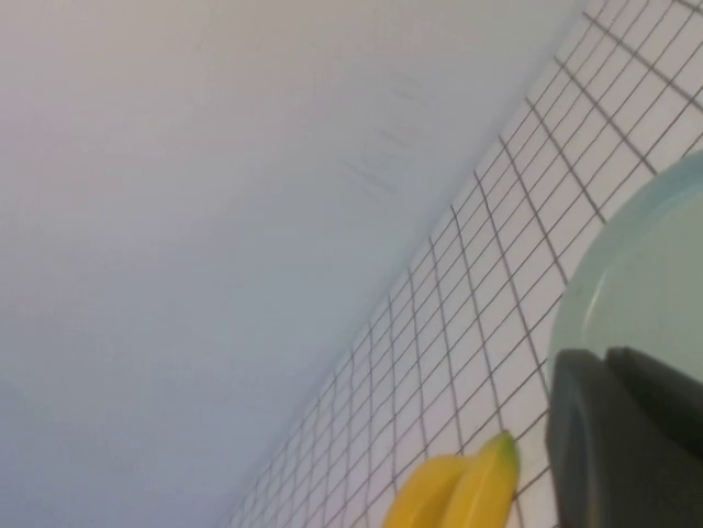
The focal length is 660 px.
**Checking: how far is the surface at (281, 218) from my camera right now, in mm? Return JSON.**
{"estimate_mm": 792}

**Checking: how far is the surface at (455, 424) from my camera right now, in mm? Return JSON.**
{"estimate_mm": 556}

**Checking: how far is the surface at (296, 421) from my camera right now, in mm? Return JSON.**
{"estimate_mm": 928}

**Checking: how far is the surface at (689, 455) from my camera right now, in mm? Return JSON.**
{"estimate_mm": 83}

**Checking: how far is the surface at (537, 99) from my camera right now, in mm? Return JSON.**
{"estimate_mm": 733}

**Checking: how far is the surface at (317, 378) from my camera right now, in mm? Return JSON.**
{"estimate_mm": 899}

